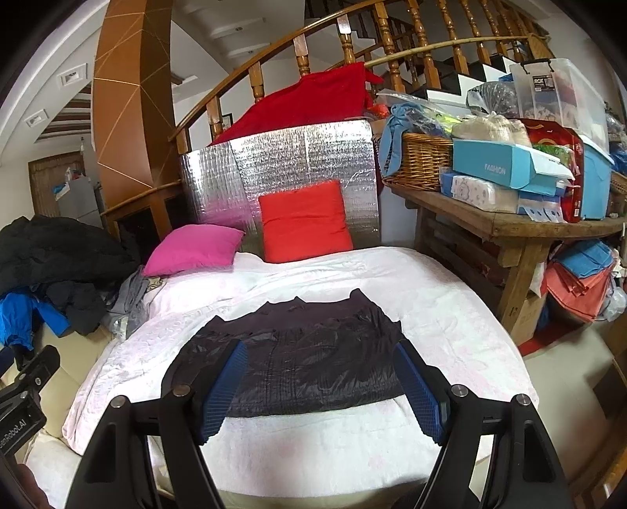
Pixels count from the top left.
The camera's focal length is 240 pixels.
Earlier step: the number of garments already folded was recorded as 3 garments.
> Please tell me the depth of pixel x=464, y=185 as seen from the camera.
Roughly 22.5 inches.
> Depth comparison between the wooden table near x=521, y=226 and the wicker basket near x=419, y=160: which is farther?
The wicker basket is the more distant one.
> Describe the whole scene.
A dark garment is spread out on a rounded surface covered with a white cloth, with the black gripper's jaws reaching in from the bottom of the view. Cushions rest at the back against a silvery panel, below a wooden staircase railing. Clothes are piled on the left, and a cluttered wooden table stands on the right.
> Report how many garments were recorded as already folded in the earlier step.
The earlier step recorded 3 garments as already folded.
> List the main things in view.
Dark garment, white cloth, two cushions, silvery panel, clothes pile, wooden table, boxes, wicker basket, stair railing
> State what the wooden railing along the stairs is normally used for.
It gives people something to hold and keeps them from falling off the stairs.
